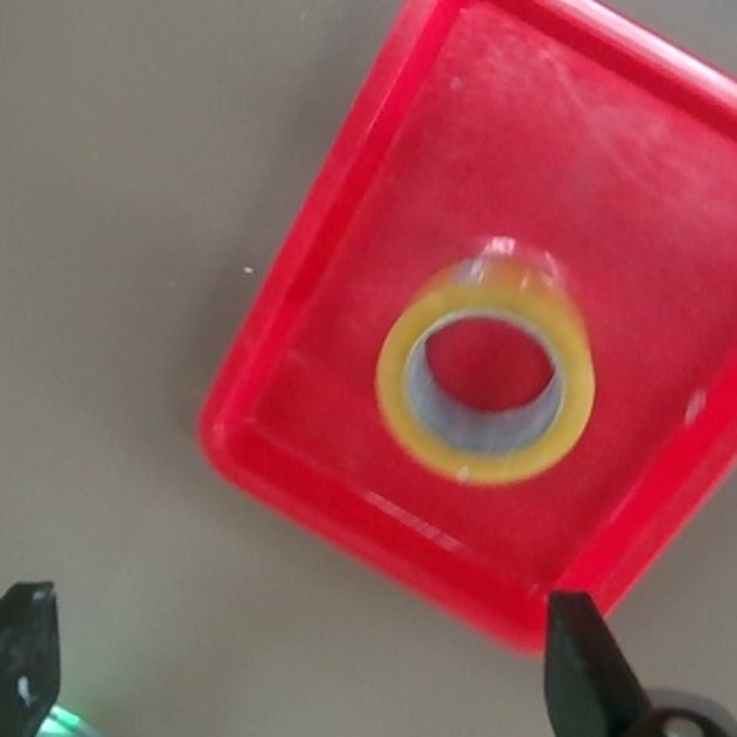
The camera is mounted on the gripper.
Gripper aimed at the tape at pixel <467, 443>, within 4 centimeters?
no
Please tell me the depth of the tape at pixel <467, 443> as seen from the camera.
~46.3 centimeters
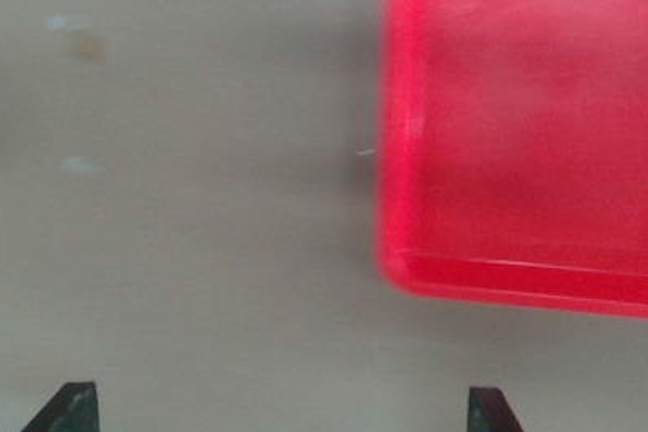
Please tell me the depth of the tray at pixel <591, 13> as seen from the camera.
~45.5 centimeters
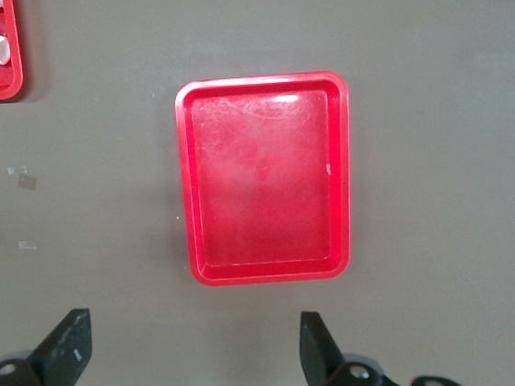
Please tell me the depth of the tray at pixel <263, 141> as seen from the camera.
~58.0 centimeters
